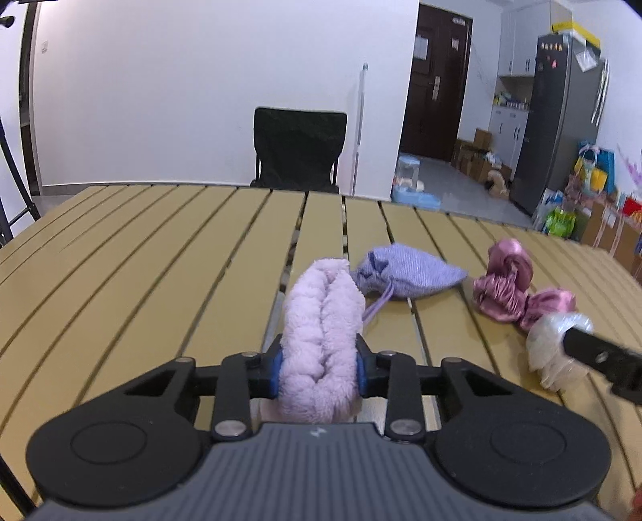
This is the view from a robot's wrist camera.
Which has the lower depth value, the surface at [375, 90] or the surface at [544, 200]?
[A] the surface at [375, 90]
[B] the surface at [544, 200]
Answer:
[A] the surface at [375, 90]
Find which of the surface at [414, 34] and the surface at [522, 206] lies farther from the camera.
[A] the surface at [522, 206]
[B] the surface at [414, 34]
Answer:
[A] the surface at [522, 206]
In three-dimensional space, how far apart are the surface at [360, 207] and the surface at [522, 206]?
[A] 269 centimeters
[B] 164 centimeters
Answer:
[A] 269 centimeters
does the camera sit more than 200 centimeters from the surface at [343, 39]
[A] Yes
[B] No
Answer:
[B] No
